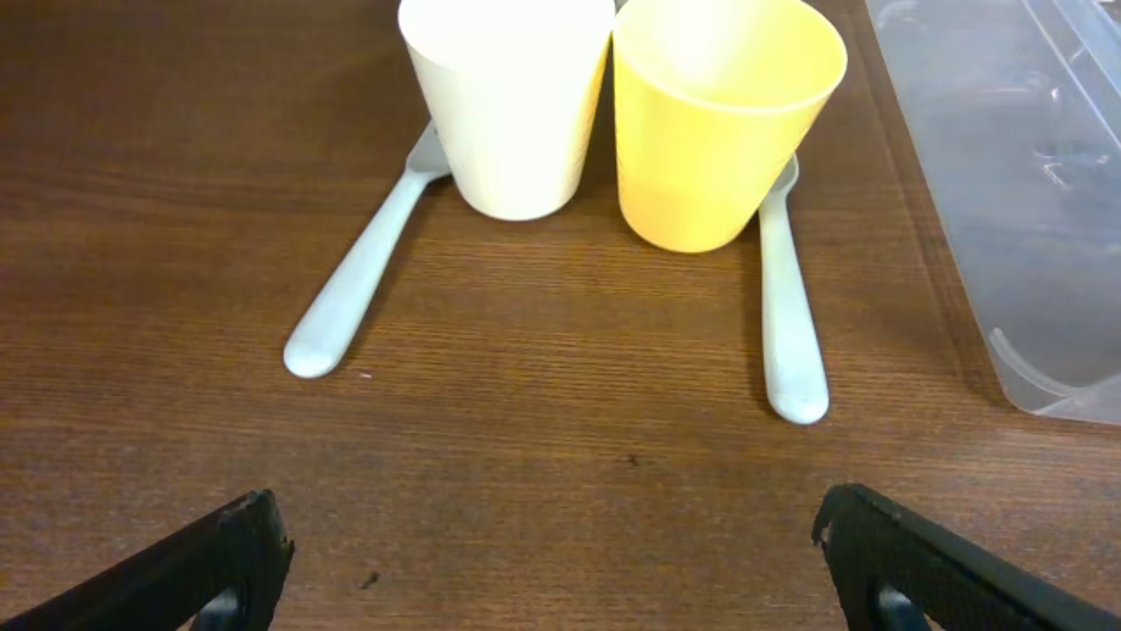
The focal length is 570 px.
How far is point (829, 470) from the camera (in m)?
0.196
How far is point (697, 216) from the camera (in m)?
0.221
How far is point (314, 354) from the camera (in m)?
0.210
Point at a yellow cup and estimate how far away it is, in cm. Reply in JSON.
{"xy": [729, 63], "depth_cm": 22.4}
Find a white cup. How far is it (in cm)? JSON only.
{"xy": [503, 81], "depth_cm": 18.3}
